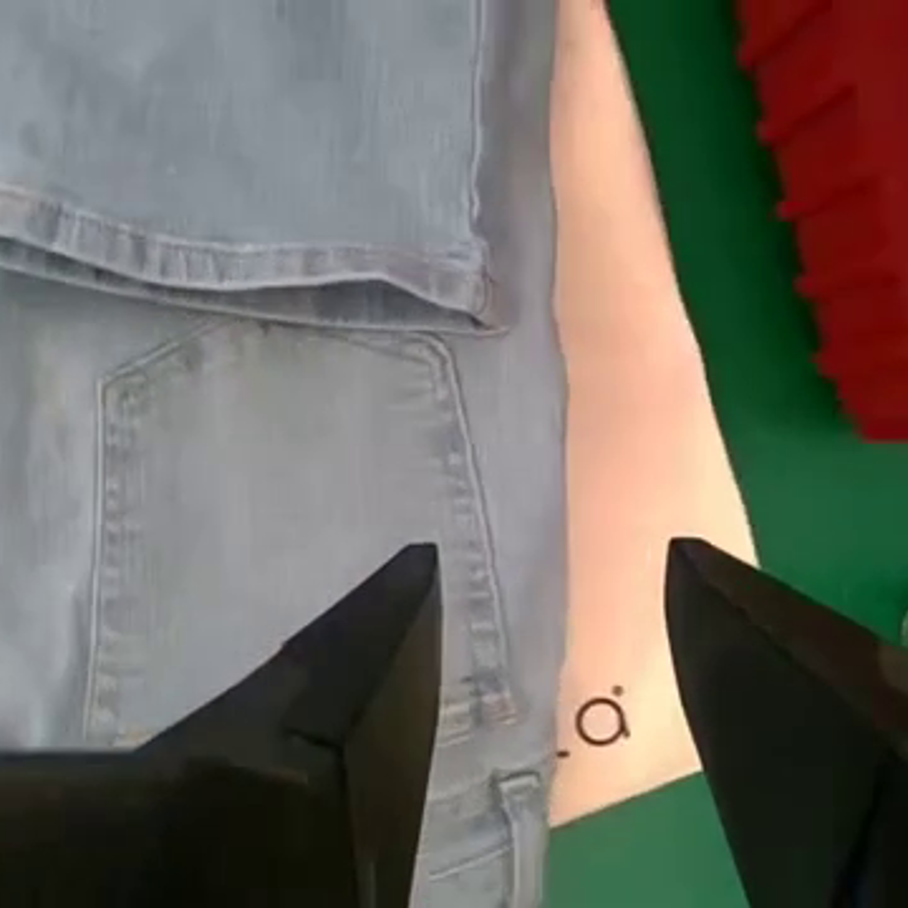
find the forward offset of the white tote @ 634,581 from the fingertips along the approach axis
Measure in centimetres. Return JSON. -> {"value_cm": 20.0}
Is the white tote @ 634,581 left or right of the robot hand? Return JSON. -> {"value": "right"}
